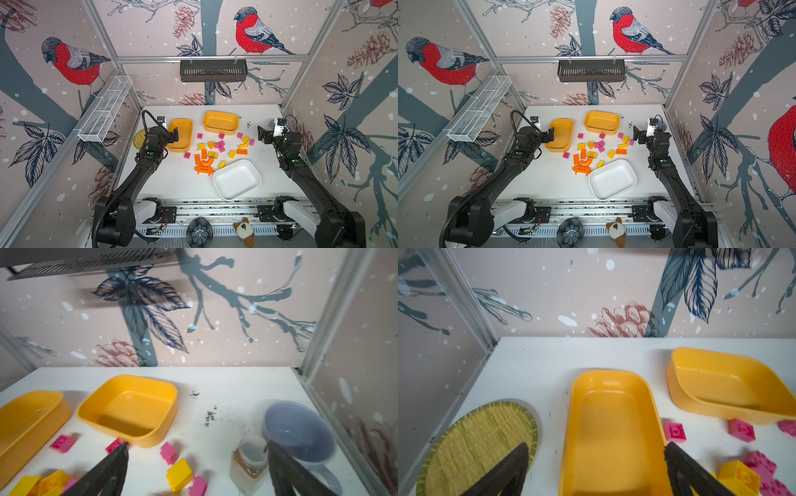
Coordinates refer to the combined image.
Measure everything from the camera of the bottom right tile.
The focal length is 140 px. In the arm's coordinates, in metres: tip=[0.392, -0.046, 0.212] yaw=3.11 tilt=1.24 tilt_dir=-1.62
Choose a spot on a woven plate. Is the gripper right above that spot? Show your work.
Woven plate: pixel (480, 436)
Going straight down, the gripper lands at: (589, 488)
Gap right in the picture ≈ -0.213 m
Gap up in the picture ≈ 0.073 m
Picture right, in the arm's axes = (cos(yaw), sin(yaw)) = (cos(3.11), sin(3.11)) = (-1.000, 0.032)
Picture up, in the arm's axes = (-sin(yaw), cos(yaw)) = (-0.032, -1.000)
Move = gap right × picture right + gap up × picture up = -0.213 × (-1.000, 0.032) + 0.073 × (-0.032, -1.000) = (0.211, -0.080) m
Target = tip + move = (0.392, -0.046) + (0.211, -0.080) = (0.603, -0.126) m
Length of the move = √(0.211² + (-0.080)²) = 0.226 m
Lined up (within 0.02 m)? 0.226 ≥ 0.02, so no
